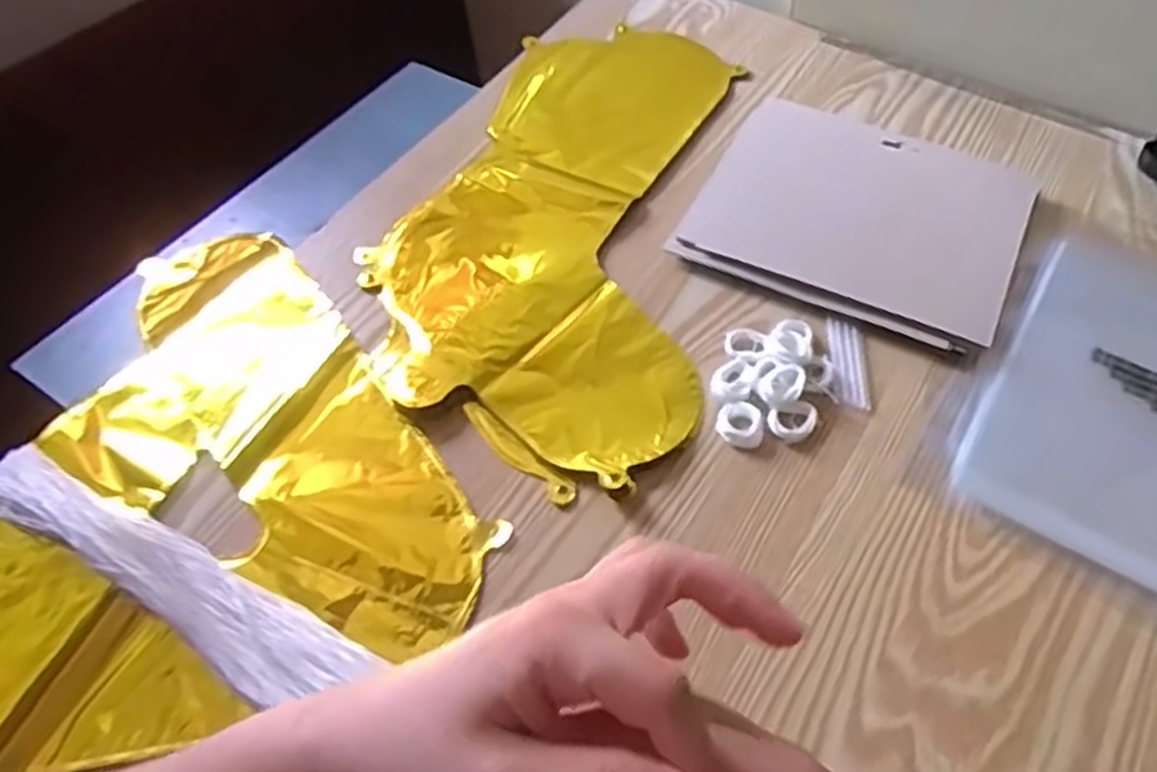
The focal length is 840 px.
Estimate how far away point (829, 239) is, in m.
0.56
